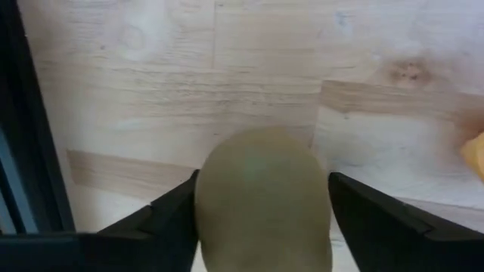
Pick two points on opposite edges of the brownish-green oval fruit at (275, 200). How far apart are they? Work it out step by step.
True span ≈ 4.9 cm
Endpoints: (195, 200), (328, 200)
Span in pixels = 328 − 195 = 133 px
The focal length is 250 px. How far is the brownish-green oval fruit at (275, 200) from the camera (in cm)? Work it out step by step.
Distance = focal length × true span / span in pixels = 250 × 4.9 / 133 = 9.2 cm
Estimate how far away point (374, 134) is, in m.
0.10
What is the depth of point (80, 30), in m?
0.11
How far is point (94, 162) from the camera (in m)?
0.14
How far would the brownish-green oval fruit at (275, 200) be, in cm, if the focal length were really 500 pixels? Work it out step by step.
Distance = focal length × true span / span in pixels = 500 × 4.9 / 133 = 18.4 cm
